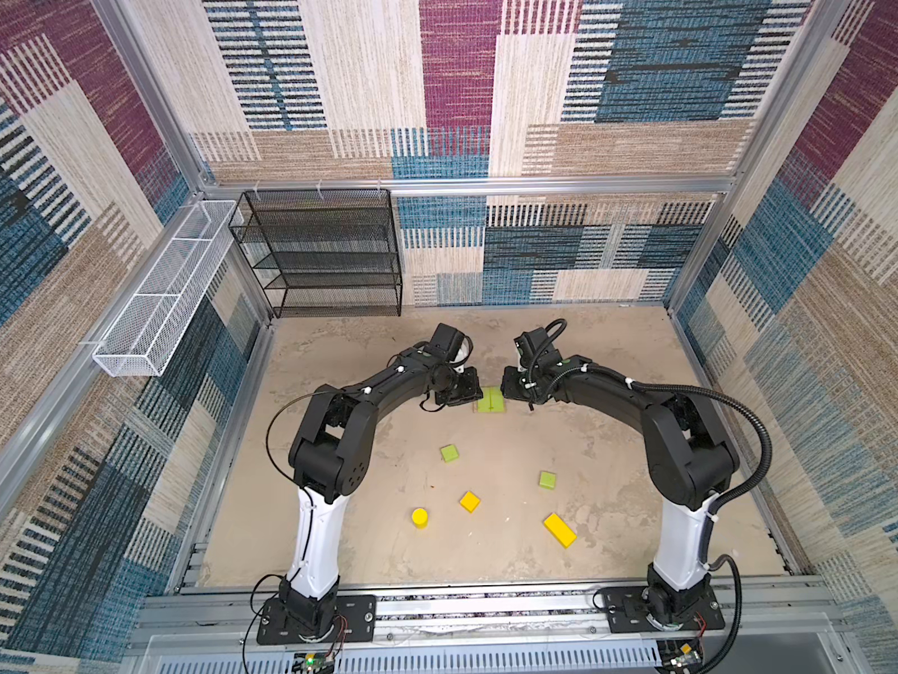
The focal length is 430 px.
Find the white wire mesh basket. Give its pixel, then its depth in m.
(152, 316), 0.753 m
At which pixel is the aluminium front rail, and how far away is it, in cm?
(792, 627), 73.9 cm
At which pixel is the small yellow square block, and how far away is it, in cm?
(470, 501), 87.4 cm
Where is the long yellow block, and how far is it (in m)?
(554, 523), 0.846 m
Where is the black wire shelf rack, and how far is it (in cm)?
(314, 254), 112.6 cm
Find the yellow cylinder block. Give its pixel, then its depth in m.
(421, 518), 0.839 m
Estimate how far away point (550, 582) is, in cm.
80.5
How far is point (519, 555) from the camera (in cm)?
81.7
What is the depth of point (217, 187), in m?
0.933
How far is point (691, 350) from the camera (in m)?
1.182
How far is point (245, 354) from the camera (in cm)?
116.7
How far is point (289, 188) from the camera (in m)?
0.937
